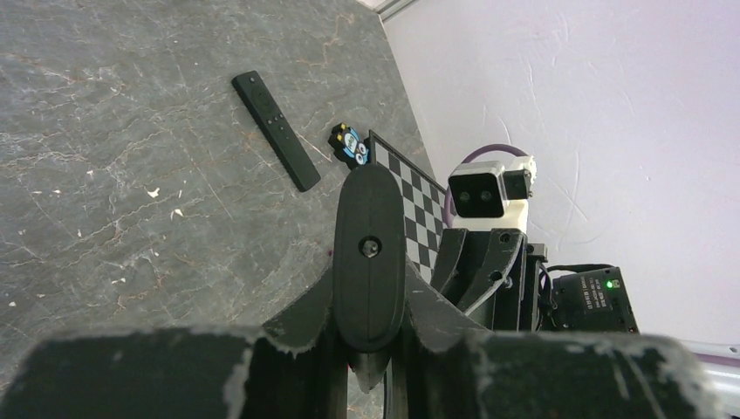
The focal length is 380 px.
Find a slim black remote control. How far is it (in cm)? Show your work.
Location: (248, 82)
Endpoints: (242, 74), (312, 186)
Apparent size = √((312 − 242)² + (186 − 74)²) = 132 px
Actual size ≈ 14.9 cm
Distance from the camera = focal length × actual size / apparent size = 380 × 14.9 / 132 = 42.9 cm
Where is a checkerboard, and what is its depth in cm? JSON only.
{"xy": [422, 192], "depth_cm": 69.9}
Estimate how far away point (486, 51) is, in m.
0.770
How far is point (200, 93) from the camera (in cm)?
38.1
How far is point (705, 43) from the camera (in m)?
0.600
